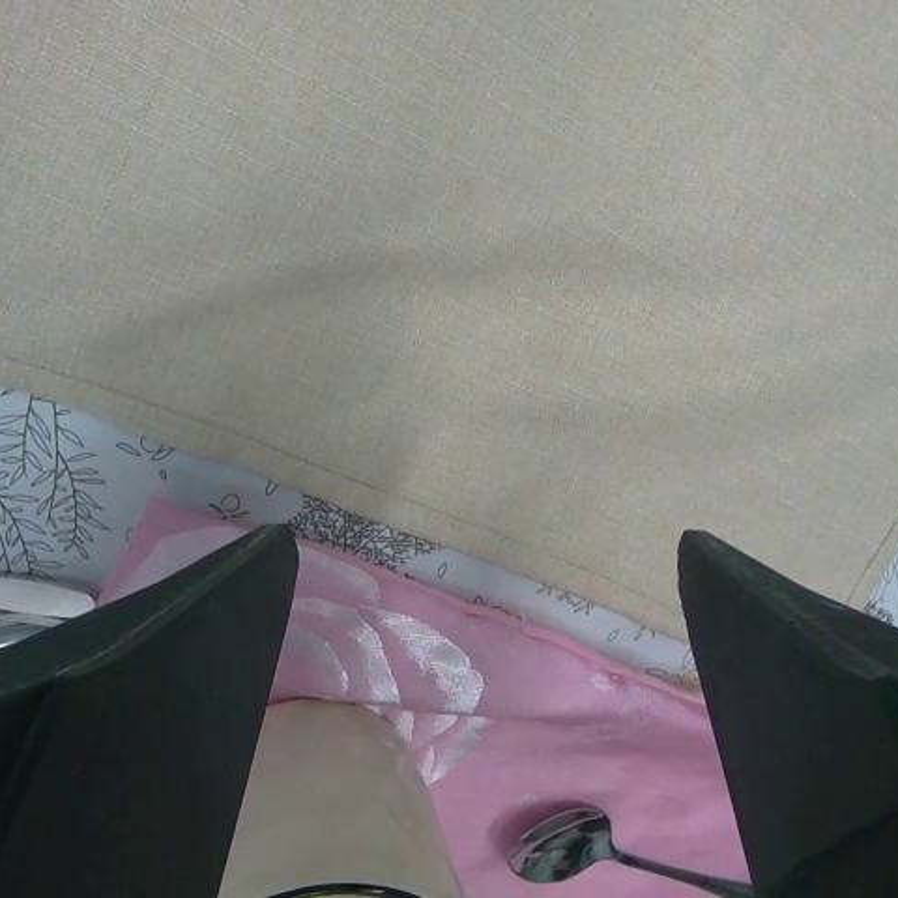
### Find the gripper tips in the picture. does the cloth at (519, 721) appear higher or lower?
The cloth at (519, 721) is lower in the picture.

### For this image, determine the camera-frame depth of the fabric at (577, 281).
Approximately 9.2 inches.

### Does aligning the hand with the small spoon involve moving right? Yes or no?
Yes

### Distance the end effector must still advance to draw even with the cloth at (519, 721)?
0.4 inches in the pointing direction.

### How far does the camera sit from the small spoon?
Looks like 10.9 inches.

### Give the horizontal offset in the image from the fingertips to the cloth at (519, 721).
My estimate is 0.4 inches to the right.

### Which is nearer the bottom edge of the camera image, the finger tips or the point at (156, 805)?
The point at (156, 805) is nearer the bottom of the camera image than the finger tips.

